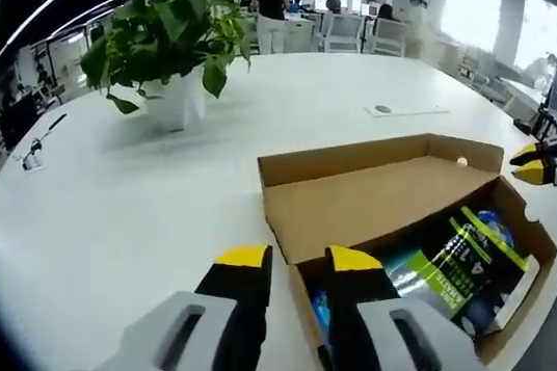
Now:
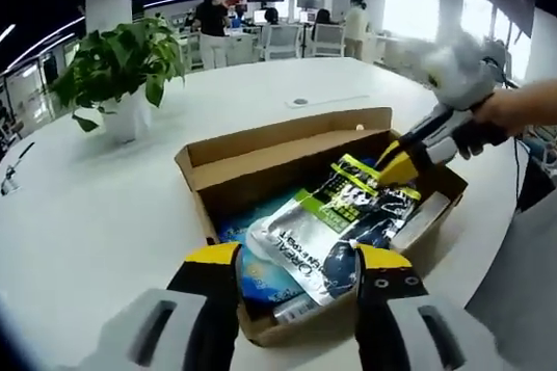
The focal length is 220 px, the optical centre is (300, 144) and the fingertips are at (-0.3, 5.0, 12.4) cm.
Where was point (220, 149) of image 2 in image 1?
[300, 167]
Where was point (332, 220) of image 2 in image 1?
[448, 294]
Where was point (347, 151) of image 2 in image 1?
[464, 203]
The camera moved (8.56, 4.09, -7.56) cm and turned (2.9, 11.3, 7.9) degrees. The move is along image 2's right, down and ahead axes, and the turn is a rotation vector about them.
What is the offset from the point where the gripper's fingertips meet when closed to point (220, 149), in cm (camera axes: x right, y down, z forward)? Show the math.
Match in image 1: (300, 167)
Lens distortion: too large to triangulate
Estimated depth ≈ 35.2 cm
Right of the camera ≈ -13.4 cm
Down from the camera ≈ 0.7 cm
Offset = (right, down, depth) - fingertips = (-13.4, 0.7, 35.2) - (-0.3, 5.0, 12.4) = (-13.1, -4.3, 22.8) cm
Between the fingers? no
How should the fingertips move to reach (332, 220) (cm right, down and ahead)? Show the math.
Match in image 1: (448, 294)
Lens distortion: too large to triangulate
Estimated depth ≈ 21.8 cm
Right of the camera ≈ 3.3 cm
Down from the camera ≈ 7.9 cm
Offset = (right, down, depth) - fingertips = (3.3, 7.9, 21.8) - (-0.3, 5.0, 12.4) = (3.6, 2.9, 9.4) cm
Between the fingers? no
